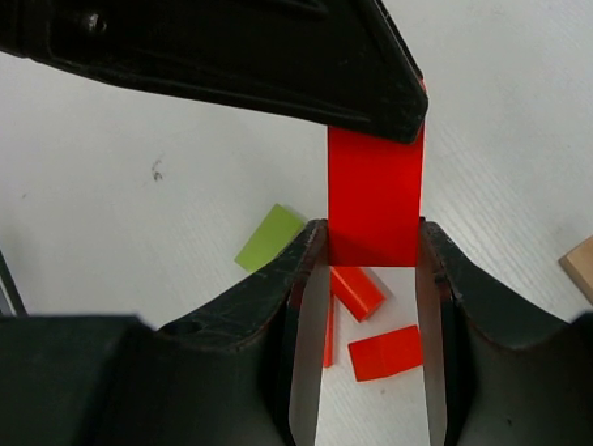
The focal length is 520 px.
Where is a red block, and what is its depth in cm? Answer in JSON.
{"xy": [385, 355], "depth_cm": 31.6}
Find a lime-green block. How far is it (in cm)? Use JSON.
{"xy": [281, 226], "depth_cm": 36.1}
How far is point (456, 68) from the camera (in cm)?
38.7
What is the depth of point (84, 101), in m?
0.431
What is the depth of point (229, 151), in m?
0.396
